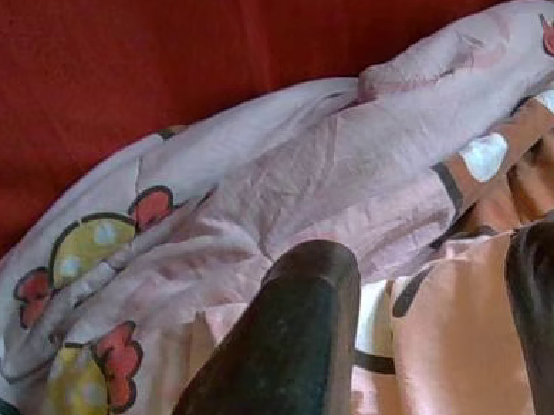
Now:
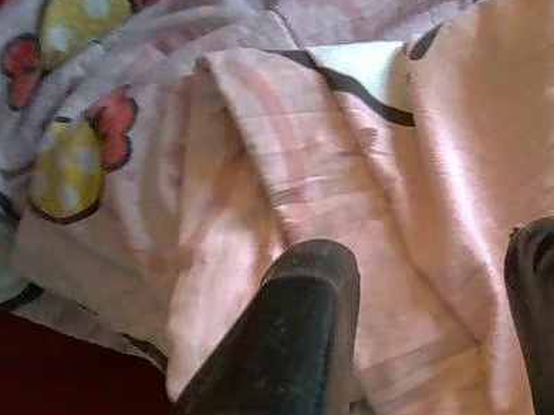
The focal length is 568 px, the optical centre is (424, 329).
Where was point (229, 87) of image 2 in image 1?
hidden
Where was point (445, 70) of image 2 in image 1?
[425, 329]
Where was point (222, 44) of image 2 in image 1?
[220, 295]
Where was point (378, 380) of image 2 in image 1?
out of view
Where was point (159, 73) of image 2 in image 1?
[163, 319]
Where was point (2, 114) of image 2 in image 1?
[13, 332]
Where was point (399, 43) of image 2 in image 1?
[384, 283]
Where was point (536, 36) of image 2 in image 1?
[506, 315]
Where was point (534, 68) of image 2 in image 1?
[505, 346]
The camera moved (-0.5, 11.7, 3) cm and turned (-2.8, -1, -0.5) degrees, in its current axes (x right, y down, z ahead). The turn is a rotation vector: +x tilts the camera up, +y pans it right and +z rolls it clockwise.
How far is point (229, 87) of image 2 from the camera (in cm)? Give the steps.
In image 1: hidden, so can't triangulate
Estimated depth ≈ 28.9 cm
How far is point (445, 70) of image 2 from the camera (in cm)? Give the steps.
In image 1: (425, 329)
Lens distortion: small
Without the rotation = (425, 329) rotated by (2.8, 1, 0.5) degrees = (435, 301)
Shift in y = 301 - 70 = 231 px
Pixels from centre = 301 - 329 = -28 px
Depth = (focal length · move down - pixels from centre · move ahead) / shift = (568 · 11.7 - (-28) · 3) / 231 = (6645.6 - (-84)) / 231 = 6729.6 / 231 = 29.1 cm
